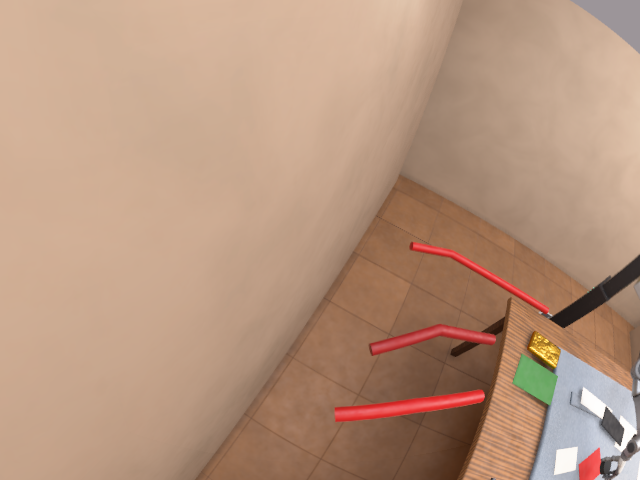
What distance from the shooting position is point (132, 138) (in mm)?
175

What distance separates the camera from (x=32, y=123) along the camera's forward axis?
0.310 ft

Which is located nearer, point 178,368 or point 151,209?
point 151,209

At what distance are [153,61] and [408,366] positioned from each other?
1876mm

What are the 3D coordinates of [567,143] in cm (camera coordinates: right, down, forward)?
(200.8, -78.3, 158.6)

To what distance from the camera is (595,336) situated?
6.042 feet

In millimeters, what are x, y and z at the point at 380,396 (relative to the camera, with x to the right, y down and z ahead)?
(363, 938, 1497)

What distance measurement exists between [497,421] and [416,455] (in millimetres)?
741

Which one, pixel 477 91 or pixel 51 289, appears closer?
pixel 51 289

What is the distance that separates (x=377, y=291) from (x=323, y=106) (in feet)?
5.399

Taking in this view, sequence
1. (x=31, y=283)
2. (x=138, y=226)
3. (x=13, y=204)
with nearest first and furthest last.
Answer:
(x=13, y=204) → (x=31, y=283) → (x=138, y=226)

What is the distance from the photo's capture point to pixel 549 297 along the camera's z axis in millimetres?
2075

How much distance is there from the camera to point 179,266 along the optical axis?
0.314 meters

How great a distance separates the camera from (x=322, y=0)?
0.888 feet

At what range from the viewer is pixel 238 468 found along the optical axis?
1144 millimetres

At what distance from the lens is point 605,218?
168.1cm

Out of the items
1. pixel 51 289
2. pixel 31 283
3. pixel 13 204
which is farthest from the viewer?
pixel 51 289

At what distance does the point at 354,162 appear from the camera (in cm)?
83.2

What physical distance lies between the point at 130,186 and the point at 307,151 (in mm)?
342

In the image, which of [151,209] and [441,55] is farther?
[441,55]

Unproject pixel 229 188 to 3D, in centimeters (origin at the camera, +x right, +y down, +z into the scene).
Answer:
(-11.2, -6.4, 33.6)

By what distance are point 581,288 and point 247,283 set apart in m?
3.532

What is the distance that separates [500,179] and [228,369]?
2567 mm
